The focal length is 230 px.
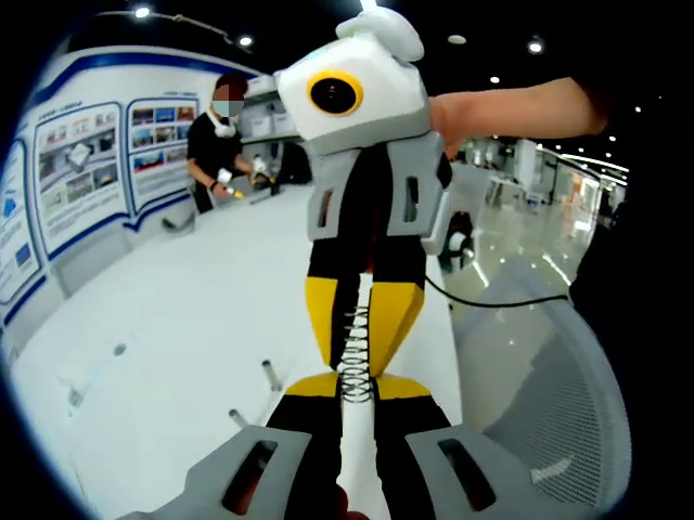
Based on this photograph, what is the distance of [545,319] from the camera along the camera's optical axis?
212mm

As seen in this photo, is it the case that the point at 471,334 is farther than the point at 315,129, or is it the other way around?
the point at 471,334

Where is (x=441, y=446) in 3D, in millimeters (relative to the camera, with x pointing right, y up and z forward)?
(26, -53, 48)

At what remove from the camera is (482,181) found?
1050 mm

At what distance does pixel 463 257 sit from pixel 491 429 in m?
0.992

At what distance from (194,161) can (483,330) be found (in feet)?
4.926

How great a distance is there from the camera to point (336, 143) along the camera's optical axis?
11.9cm

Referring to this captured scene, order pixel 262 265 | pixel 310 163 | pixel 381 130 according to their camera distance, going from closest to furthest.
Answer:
pixel 381 130 → pixel 262 265 → pixel 310 163

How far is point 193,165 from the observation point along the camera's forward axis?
1011mm

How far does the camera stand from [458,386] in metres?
0.261

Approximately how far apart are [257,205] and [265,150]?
2.085m

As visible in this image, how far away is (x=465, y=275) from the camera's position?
3.621ft

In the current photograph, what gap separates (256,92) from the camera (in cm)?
175.7

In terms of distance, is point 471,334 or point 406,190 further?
point 471,334

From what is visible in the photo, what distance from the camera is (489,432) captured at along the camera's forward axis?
0.190m

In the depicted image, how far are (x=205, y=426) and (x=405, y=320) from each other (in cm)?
28.8

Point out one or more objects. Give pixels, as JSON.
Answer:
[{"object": "spring", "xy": [356, 347]}]

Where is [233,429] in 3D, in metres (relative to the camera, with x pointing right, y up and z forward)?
(-0.142, -0.199, 0.198)
